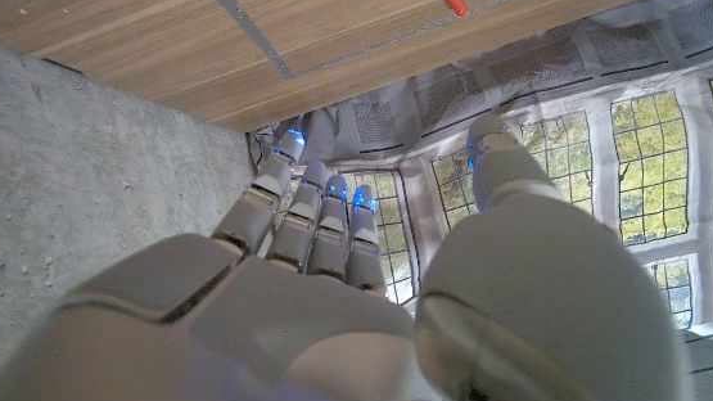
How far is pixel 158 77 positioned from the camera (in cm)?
43.5

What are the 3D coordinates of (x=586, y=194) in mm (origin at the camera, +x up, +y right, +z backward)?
(13, 589, -736)

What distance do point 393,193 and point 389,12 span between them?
41.8 cm

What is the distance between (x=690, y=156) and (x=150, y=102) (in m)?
1.200

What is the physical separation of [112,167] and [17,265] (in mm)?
160

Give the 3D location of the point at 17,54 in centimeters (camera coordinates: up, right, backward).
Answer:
(14.5, -36.6, -31.1)

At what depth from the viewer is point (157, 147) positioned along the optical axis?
485 millimetres

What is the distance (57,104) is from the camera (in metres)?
0.339

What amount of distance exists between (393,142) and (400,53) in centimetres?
23.5

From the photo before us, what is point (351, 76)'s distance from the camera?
0.660m

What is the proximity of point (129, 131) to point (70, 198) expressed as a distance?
145mm

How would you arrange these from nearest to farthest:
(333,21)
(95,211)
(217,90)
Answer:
(95,211), (333,21), (217,90)

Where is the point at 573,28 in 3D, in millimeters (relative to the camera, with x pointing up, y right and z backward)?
(407, 559, -751)

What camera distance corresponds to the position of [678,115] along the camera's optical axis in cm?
70.9

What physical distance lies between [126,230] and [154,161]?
131 mm

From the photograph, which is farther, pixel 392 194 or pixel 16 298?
pixel 392 194

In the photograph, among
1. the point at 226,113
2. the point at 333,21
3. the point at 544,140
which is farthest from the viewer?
the point at 544,140

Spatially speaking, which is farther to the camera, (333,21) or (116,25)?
(333,21)

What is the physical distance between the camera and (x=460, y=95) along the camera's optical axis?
2.496 ft

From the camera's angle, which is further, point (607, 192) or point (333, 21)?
point (607, 192)

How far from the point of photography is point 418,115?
31.22 inches

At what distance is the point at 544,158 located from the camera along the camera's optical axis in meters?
0.718

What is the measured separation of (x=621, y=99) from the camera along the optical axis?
2.342ft
